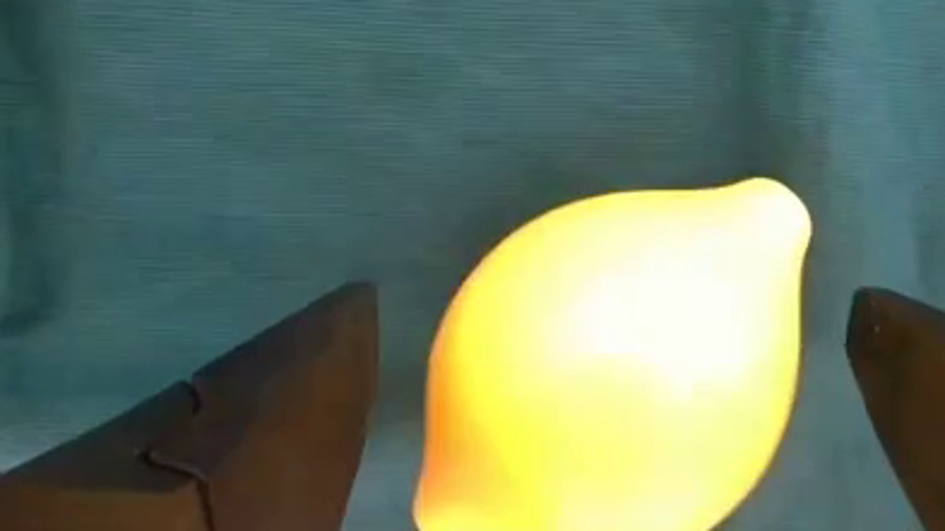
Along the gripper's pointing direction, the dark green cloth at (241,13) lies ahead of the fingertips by 1.0 centimetres.
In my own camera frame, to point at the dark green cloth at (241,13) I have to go up.
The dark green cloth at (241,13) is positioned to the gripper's left.
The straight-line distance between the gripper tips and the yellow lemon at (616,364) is 1.7 centimetres.
